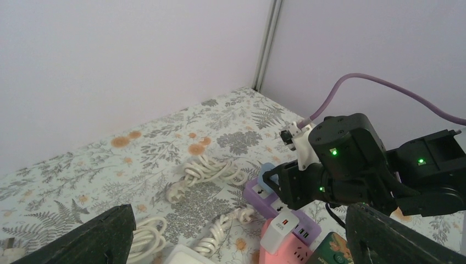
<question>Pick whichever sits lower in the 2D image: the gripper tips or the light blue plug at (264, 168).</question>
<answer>In the 2D image, the gripper tips appear lower than the light blue plug at (264, 168).</answer>
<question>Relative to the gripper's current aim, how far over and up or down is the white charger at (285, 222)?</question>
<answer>The lateral and vertical move bringing the gripper in line with the white charger at (285, 222) is 0.07 meters to the right and 0.21 meters down.</answer>
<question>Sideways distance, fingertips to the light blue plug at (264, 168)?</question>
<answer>Lining my fingers up with the light blue plug at (264, 168) takes a sideways move of 0.05 meters to the right.</answer>
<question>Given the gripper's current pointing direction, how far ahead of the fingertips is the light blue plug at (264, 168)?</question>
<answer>The forward offset of the light blue plug at (264, 168) from the gripper's fingertips along the tool axis is 0.33 meters.</answer>
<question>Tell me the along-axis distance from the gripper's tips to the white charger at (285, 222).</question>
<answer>To be level with the white charger at (285, 222), the gripper must still advance 0.20 meters.</answer>
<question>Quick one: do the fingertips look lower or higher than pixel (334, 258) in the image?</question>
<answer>The fingertips are higher in the image.</answer>
